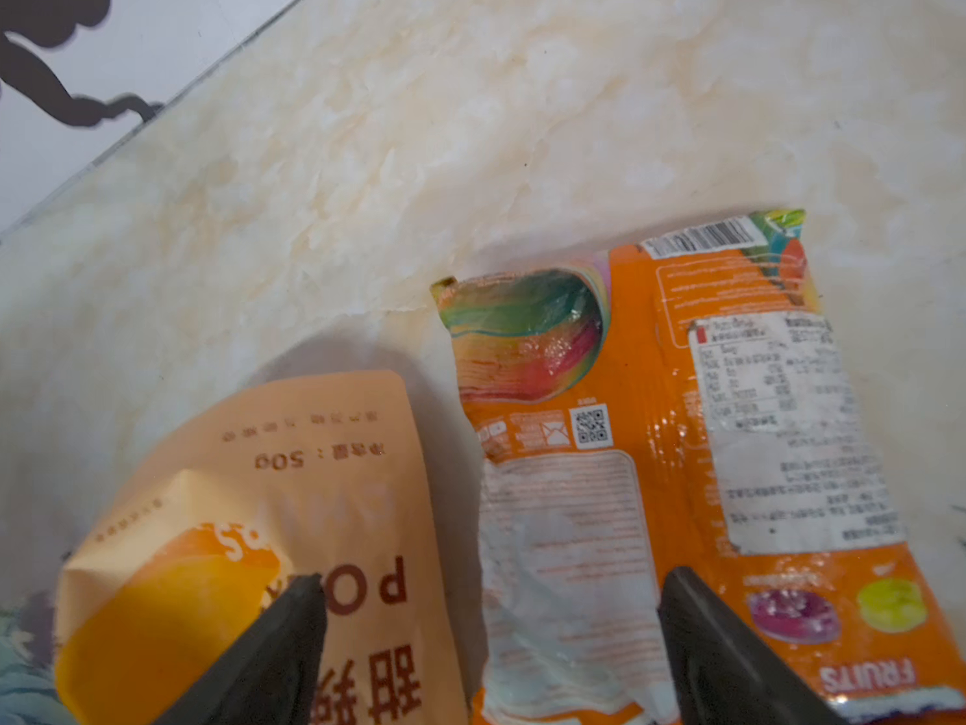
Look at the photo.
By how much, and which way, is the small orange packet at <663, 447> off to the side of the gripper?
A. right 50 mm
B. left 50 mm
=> A. right 50 mm
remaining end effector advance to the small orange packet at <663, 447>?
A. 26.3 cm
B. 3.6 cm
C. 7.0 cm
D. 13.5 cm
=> B. 3.6 cm
